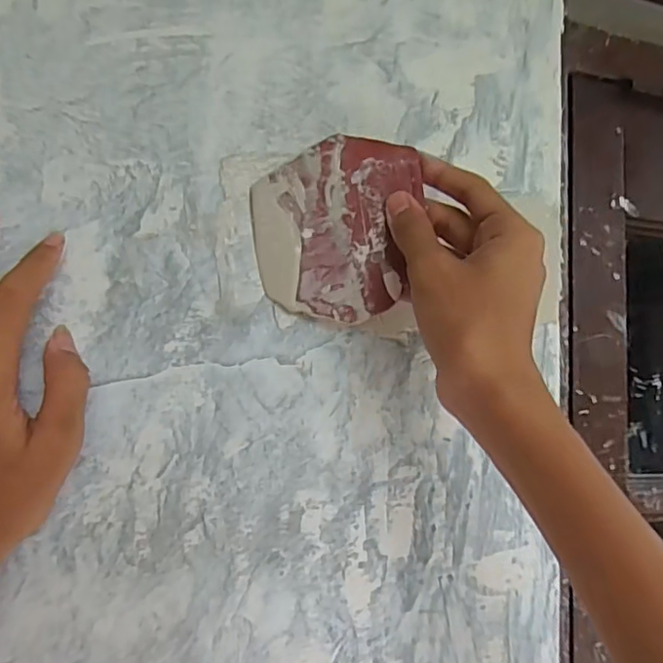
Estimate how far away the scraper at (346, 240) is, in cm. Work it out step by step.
Edges: (336, 134), (336, 322)
Actual size ≈ 10.4 cm
Size in the image = 322 − 134 = 188 px
Focal length ≈ 570 px
Distance = focal length × actual size ÷ size in the image = 570 × 10.4 ÷ 188 = 31.5 cm
